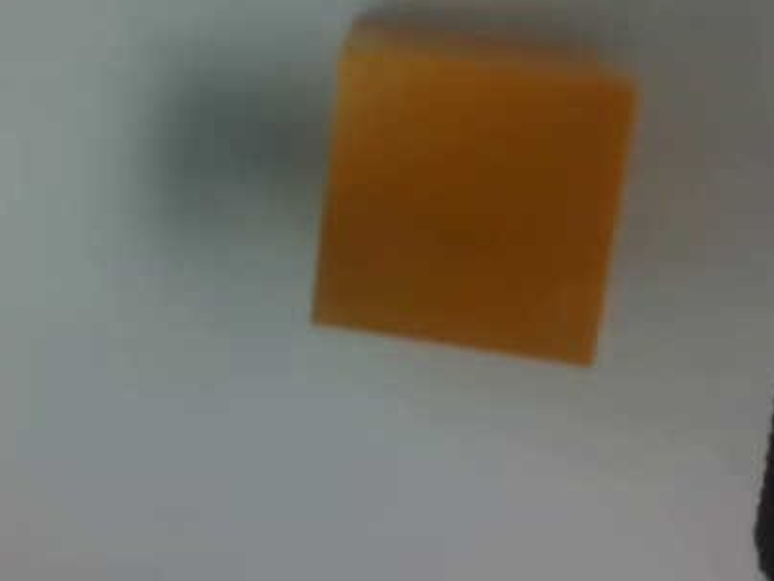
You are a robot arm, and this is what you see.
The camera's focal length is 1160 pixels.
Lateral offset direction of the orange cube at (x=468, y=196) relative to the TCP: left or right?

right

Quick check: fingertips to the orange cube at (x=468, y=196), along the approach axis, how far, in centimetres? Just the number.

4.5

